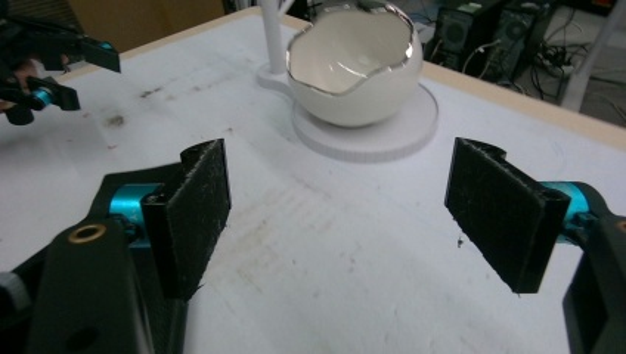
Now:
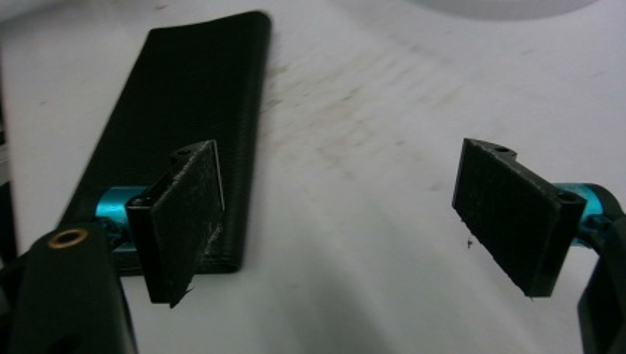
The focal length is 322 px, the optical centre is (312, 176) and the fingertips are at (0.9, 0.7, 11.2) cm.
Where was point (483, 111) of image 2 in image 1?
[349, 234]
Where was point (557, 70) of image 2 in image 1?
[395, 201]
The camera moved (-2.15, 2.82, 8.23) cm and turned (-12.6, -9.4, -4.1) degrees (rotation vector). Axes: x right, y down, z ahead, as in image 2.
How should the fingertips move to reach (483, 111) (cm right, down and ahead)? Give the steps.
Match in image 1: (349, 234)
Lens distortion: small
With the camera's turn undone = (349, 234) rotated by (12.6, 9.4, 4.1) degrees = (401, 168)
Shift in x = 401 - 483 = -82 px
Pixels from centre = 401 - 312 = 89 px
Depth = (focal length × move right - pixels from centre × move ahead) / shift = (322 × (-2.15) - 89 × 8.23) / (-82) = (-692.3 - 732.47) / (-82) = -1424.77 / (-82) = 17.4 cm
Right of the camera = (x - centre x) × depth / focal length = (483 - 312) × 17.4 / 322 = 9.2 cm
Down from the camera = (y - centre y) × depth / focal length = (111 - 176) × 17.4 / 322 = -3.5 cm
From the fingertips = (right, down, depth) - fingertips = (9.2, -3.5, 17.4) - (0.9, 0.7, 11.2) = (8.3, -4.2, 6.2) cm
Between the fingers? no
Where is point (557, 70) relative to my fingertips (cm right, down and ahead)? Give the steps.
Match in image 1: (395, 201)
Lens distortion: small
With the camera's turn undone = (395, 201) rotated by (12.6, 9.4, 4.1) degrees = (456, 137)
Shift in x = 456 - 557 = -101 px
Pixels from centre = 456 - 312 = 144 px
Depth = (focal length × move right - pixels from centre × move ahead) / shift = (322 × (-2.15) - 144 × 8.23) / (-101) = (-692.3 - 1185.12) / (-101) = -1877.42 / (-101) = 18.6 cm
Right of the camera ≈ 14.3 cm
Down from the camera ≈ -6.2 cm
From the fingertips = (right, down, depth) - fingertips = (14.3, -6.2, 18.6) - (0.9, 0.7, 11.2) = (13.4, -6.9, 7.4) cm
Between the fingers? no
